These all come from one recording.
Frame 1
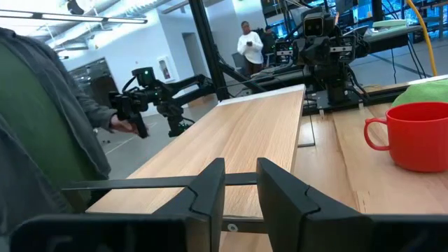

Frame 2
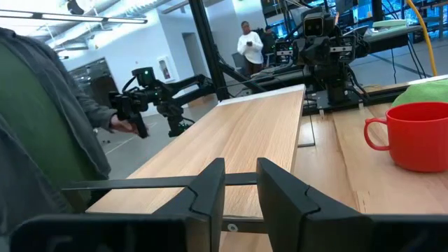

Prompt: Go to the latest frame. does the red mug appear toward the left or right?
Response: right

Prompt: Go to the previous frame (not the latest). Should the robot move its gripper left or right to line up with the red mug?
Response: right

